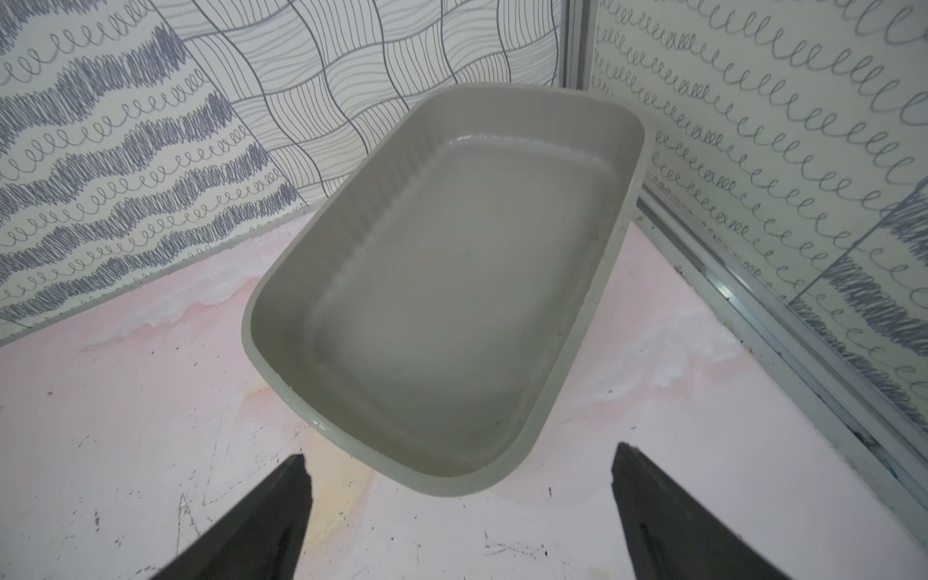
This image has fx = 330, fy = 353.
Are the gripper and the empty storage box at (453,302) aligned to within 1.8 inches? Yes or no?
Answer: no
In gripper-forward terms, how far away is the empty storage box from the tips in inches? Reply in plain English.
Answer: 8 inches along the approach axis.
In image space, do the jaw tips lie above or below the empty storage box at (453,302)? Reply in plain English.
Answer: The jaw tips appear below the empty storage box at (453,302) in the shot.
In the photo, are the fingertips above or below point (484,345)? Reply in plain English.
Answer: In the photo, the fingertips are below point (484,345).
